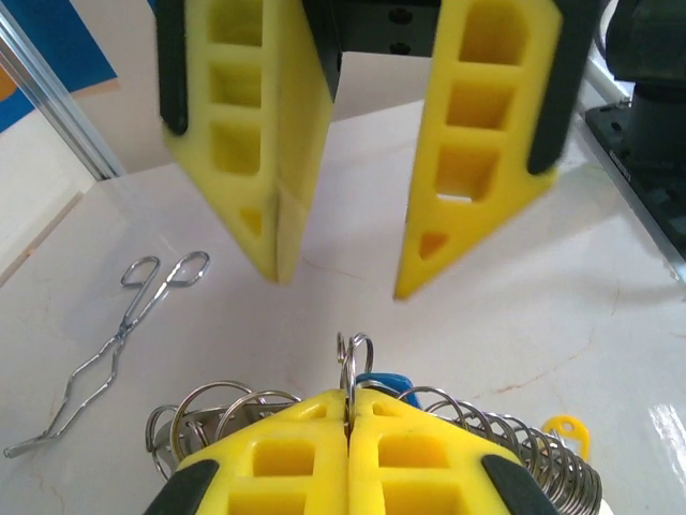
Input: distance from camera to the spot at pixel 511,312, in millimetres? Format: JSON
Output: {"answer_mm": 288}
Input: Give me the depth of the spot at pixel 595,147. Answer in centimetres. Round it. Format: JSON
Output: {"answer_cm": 39}
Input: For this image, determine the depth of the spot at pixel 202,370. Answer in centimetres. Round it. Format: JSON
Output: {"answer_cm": 33}
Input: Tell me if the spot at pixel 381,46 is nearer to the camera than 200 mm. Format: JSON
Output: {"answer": true}
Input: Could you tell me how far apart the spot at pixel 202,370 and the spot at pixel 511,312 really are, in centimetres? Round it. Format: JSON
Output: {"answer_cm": 24}
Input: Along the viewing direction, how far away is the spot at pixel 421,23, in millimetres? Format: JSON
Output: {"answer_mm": 115}
